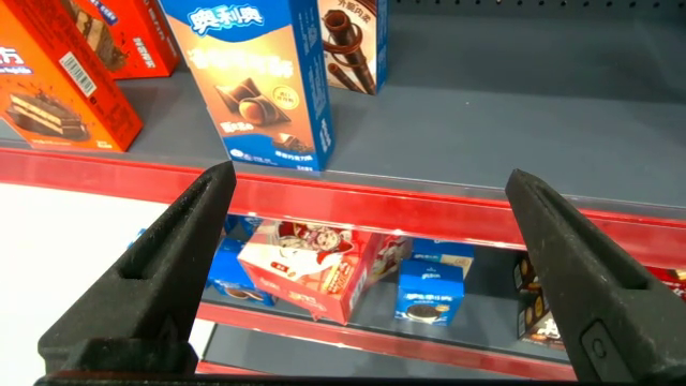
Say how much deeper the point at <340, 92> sits than the point at <497, 233>. (Unit: millimeters)
Answer:
roughly 81 millimeters
Please report the distance between the lens and the point at <281, 339>. (Unit: millimeters)
Answer:
roughly 970 millimeters
Who is nearer to the camera, the point at <155, 325> or the point at <229, 279>?
Answer:
the point at <155, 325>
What's the depth to the point at <491, 332>, in millimeters?
Answer:
roughly 589 millimeters
